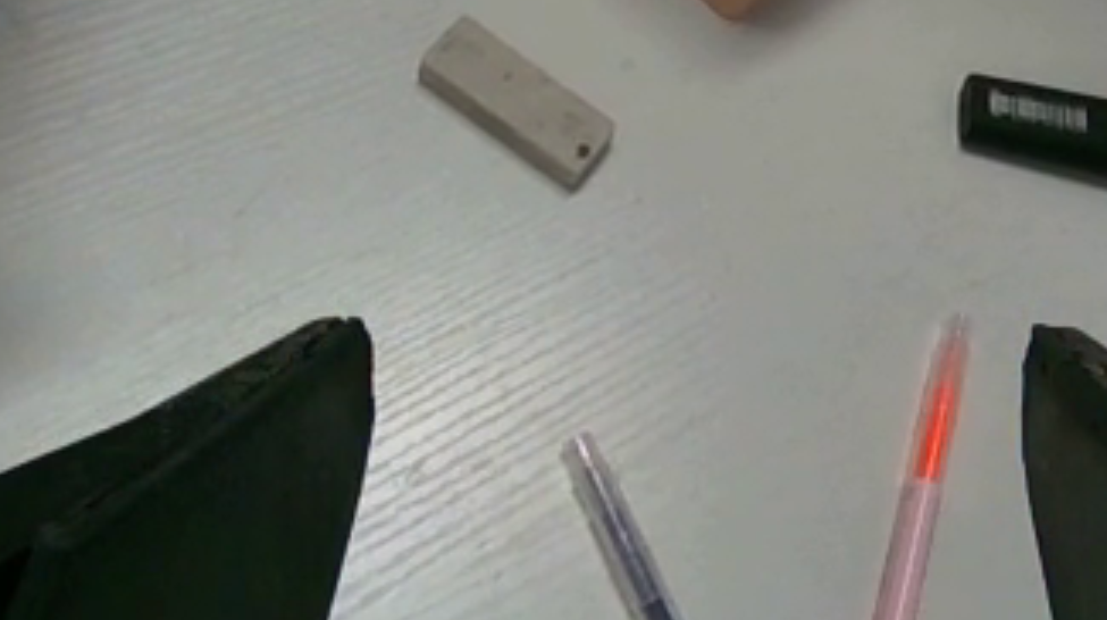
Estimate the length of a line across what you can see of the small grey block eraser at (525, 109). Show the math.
True size ≈ 5.4 cm
Opposite edges: (437, 45), (597, 161)
Size in pixels = √((597 - 437)² + (161 - 45)²) = 198 px
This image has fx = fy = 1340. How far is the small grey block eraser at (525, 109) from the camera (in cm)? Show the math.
Depth = focal length × true size / size in pixels = 1340 × 5.4 / 198 = 36.5 cm
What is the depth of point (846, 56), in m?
0.421
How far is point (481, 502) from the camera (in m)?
0.331
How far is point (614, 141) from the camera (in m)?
0.384
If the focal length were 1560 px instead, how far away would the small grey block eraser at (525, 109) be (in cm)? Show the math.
Depth = focal length × true size / size in pixels = 1560 × 5.4 / 198 = 42.5 cm
